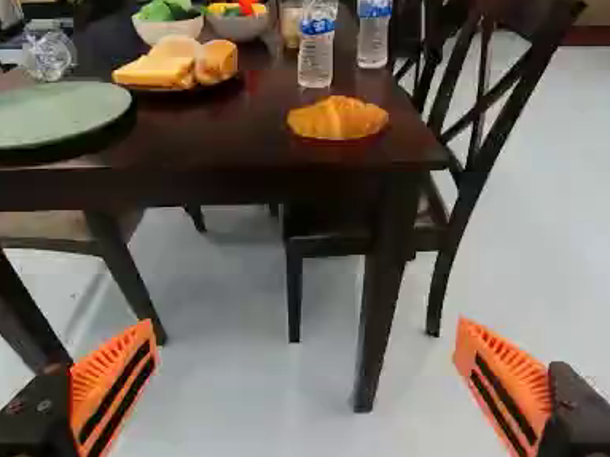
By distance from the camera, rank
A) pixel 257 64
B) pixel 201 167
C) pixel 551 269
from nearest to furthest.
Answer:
pixel 201 167, pixel 257 64, pixel 551 269

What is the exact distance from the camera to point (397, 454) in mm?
865

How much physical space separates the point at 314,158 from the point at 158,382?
0.794 m

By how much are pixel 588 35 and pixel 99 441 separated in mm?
5472

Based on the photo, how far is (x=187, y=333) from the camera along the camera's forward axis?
1.102 meters

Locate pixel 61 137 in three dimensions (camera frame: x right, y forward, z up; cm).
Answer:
(-32.6, 51.3, 12.1)

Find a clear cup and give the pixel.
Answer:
(48, 53)

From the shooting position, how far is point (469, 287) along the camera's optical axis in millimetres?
1246

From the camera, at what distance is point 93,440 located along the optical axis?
4.97 inches

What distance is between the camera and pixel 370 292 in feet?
2.258

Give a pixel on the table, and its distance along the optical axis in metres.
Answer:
(209,166), 0.491 metres

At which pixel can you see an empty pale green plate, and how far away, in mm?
(39, 115), 597 mm

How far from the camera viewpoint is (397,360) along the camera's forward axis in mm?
1057

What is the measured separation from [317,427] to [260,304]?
0.405 m

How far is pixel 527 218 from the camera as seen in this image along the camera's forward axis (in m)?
1.536

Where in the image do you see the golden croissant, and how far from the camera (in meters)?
(340, 118), 0.517 meters

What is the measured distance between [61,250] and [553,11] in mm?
1071

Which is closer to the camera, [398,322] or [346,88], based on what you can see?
[346,88]

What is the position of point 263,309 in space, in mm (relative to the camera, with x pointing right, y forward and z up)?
(-126, 1164, -249)

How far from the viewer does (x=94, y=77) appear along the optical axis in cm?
73.8

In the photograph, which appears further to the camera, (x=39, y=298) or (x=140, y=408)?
(x=39, y=298)
